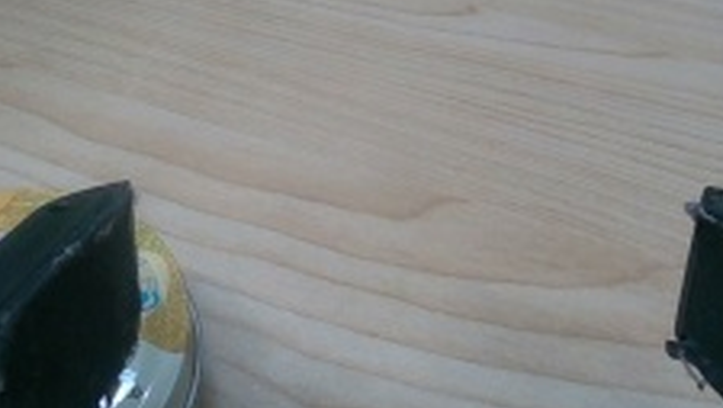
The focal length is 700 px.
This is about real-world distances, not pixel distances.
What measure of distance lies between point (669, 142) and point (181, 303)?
5.86 inches

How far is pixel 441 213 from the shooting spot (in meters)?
0.175

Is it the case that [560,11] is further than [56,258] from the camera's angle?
Yes

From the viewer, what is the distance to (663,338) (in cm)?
15.4

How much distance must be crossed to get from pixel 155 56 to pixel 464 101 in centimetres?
9.5

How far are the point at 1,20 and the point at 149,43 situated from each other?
5.0 centimetres

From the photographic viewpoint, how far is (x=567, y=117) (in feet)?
0.677

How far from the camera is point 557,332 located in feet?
0.500

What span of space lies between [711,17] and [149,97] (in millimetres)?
198

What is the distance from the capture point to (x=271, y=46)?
220mm

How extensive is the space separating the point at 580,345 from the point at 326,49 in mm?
121

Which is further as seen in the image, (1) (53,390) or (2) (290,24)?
(2) (290,24)

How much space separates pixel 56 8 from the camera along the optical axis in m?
0.226

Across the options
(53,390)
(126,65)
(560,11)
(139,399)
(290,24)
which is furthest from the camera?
(560,11)

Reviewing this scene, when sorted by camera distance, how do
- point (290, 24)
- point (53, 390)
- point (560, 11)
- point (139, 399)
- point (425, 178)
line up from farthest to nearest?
1. point (560, 11)
2. point (290, 24)
3. point (425, 178)
4. point (139, 399)
5. point (53, 390)

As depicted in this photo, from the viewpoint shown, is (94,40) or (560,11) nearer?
(94,40)

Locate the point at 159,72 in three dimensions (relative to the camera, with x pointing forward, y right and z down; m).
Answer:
(0.206, -0.060, -0.039)

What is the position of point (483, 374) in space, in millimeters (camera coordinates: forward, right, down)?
(143, 25, 35)

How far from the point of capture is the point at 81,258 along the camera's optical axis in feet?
0.252

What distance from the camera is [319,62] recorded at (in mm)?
216

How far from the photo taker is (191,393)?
0.118m

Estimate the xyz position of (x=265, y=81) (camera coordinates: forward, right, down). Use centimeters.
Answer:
(20.6, -2.9, -3.6)

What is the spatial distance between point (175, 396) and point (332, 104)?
111 millimetres
